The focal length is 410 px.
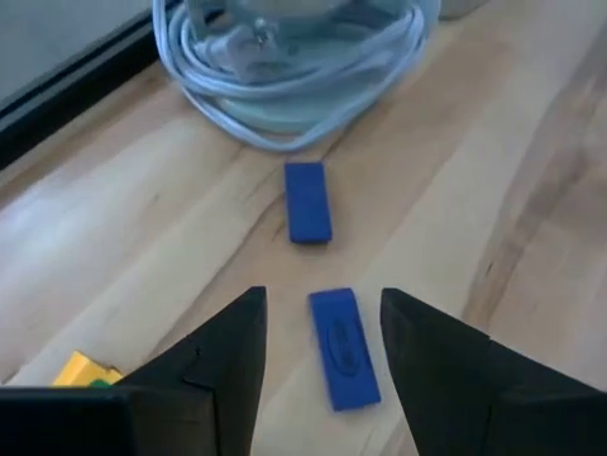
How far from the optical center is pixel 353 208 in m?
0.20

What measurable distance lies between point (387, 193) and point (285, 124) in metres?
0.07

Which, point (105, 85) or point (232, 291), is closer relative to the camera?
point (232, 291)

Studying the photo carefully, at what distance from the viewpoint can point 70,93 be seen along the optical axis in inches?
9.16

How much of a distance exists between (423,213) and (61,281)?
0.17 metres

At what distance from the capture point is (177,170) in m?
0.22

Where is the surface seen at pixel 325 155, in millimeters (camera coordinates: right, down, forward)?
(12, -40, 226)

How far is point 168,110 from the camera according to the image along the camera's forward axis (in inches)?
9.81

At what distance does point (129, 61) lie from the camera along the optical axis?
0.26 metres

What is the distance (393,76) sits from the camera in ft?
0.72

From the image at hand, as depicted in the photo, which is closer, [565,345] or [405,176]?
[565,345]

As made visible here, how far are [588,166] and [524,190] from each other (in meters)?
0.04

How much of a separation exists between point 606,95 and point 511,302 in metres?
0.16

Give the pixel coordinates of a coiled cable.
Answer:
[299, 81]

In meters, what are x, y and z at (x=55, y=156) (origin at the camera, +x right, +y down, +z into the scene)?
(-0.142, -0.041, 0.226)

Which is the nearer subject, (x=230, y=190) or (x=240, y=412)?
(x=240, y=412)

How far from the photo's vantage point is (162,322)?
0.564 feet

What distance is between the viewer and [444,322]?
84mm
